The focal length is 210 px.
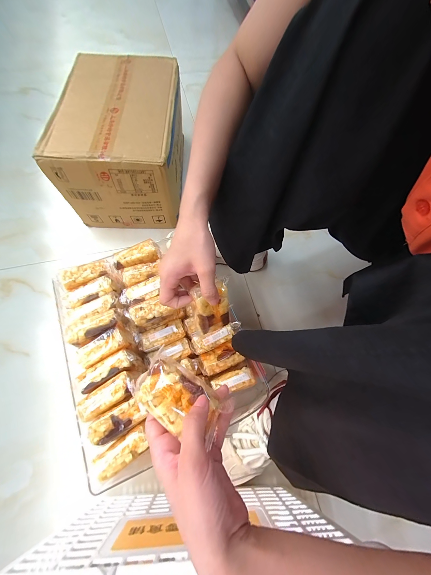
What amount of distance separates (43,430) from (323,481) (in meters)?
0.50

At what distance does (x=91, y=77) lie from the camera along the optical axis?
1.647 feet

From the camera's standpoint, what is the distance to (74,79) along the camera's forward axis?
50.0cm

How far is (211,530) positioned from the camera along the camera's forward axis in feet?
0.47

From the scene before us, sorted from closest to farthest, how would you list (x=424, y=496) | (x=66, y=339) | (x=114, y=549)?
1. (x=424, y=496)
2. (x=114, y=549)
3. (x=66, y=339)

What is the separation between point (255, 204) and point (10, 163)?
4.029 feet

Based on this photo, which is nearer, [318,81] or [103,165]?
[318,81]

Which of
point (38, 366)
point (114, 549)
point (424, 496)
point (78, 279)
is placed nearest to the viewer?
point (424, 496)

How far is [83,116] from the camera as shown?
1.532 feet

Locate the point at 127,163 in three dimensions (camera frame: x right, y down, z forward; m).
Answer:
(-0.172, -0.243, 0.418)

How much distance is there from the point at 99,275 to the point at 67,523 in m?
0.40

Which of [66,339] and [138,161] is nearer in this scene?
[66,339]

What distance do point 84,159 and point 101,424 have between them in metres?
0.46

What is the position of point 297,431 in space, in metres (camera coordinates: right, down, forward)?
(0.098, 0.173, 0.256)

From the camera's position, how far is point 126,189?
1.517 ft

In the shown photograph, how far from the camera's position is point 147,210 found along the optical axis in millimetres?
523

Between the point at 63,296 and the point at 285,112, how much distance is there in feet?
1.31

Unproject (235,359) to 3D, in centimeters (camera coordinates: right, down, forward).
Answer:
(3.7, 13.1, 38.8)

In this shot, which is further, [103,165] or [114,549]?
[103,165]

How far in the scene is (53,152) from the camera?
41.8 cm

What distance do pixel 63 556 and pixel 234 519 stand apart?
21.7 cm

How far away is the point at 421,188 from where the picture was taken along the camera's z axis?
0.556 ft

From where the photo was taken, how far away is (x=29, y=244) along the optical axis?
555 mm
